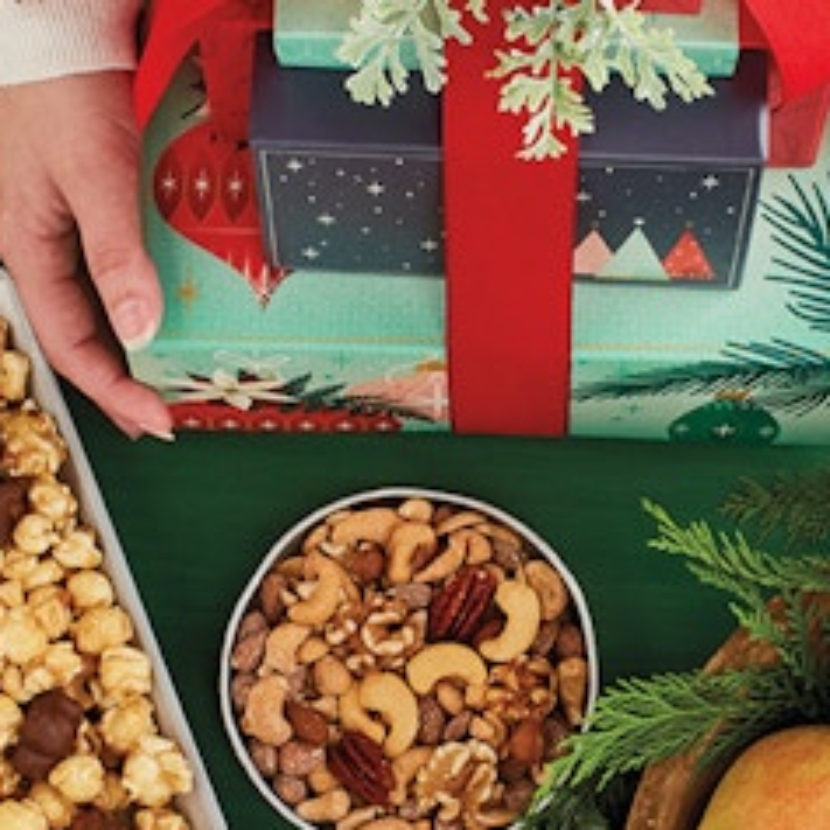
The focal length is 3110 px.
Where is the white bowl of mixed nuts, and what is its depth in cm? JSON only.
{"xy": [407, 674], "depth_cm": 101.3}
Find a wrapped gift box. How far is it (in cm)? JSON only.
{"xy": [618, 330], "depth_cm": 95.8}
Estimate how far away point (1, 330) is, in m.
1.016
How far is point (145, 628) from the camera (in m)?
1.011
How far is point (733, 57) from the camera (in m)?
0.849
